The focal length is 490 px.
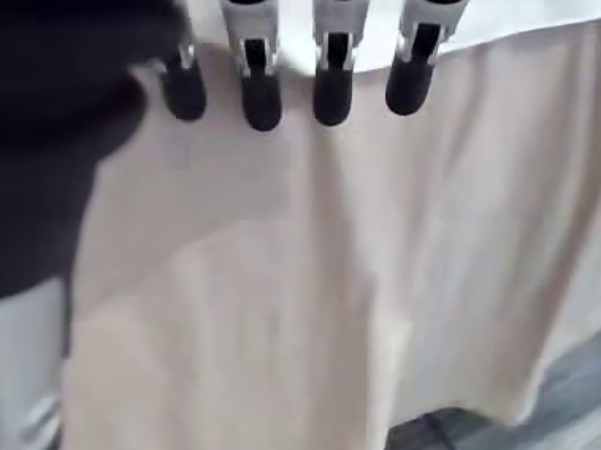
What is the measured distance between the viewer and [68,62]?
0.054 meters

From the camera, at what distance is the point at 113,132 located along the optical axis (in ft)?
0.206

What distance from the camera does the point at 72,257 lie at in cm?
7.0

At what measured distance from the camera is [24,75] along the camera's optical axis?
5.2 cm

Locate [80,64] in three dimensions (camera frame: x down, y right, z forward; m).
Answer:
(-0.017, -0.024, 0.055)

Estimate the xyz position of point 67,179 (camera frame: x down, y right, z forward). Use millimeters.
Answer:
(-5, -27, 61)

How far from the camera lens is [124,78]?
0.061m

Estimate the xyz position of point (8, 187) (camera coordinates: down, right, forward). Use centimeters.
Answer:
(-0.4, -3.2, 5.6)

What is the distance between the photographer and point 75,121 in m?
0.058

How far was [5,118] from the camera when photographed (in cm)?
5.3

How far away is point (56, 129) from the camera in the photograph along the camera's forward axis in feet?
0.186

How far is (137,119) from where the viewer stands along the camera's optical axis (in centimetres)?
6.6
